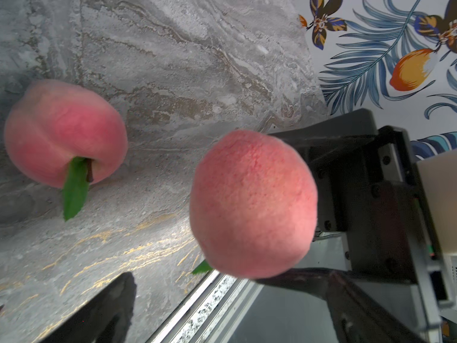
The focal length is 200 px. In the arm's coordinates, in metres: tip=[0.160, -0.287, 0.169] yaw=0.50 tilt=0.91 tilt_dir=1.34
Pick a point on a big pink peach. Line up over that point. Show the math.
Big pink peach: pixel (62, 122)
Where the gripper would land: (214, 275)
Error right in the image: about -0.069 m
Error up in the image: about 0.086 m
Image right, in the arm's axes = (cos(yaw), sin(yaw)) = (cos(0.50), sin(0.50)) = (0.878, 0.479)
Image up, in the arm's axes = (-sin(yaw), cos(yaw)) = (-0.479, 0.878)
Move = error right * image right + error up * image up = -0.069 * (0.878, 0.479) + 0.086 * (-0.479, 0.878) = (-0.102, 0.042) m
New position = tip + move = (0.160, -0.287) + (-0.102, 0.042) = (0.058, -0.245) m
Length of the move = sqrt((-0.102)^2 + 0.042^2) = 0.110 m
Lined up before the move (within 0.02 m)? 0.110 >= 0.02, so no
